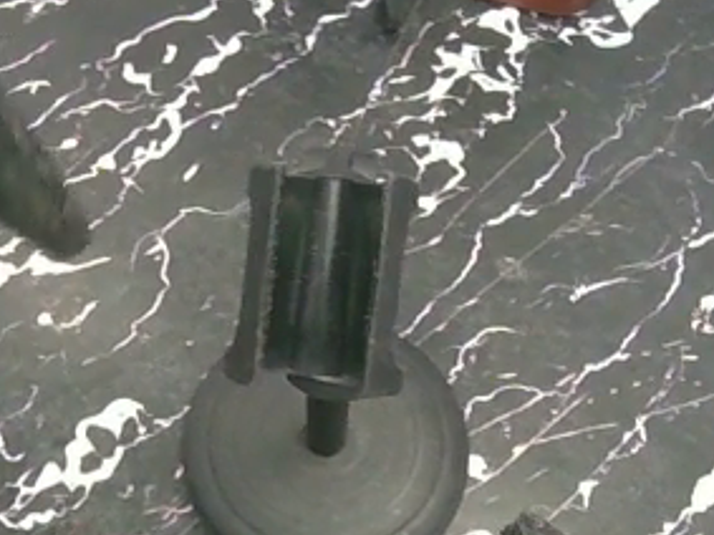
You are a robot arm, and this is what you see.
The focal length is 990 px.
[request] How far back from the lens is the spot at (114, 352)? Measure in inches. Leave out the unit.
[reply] 16.4
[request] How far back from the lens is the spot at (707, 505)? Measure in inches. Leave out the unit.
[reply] 15.6
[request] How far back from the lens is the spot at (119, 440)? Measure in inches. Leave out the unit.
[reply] 15.7
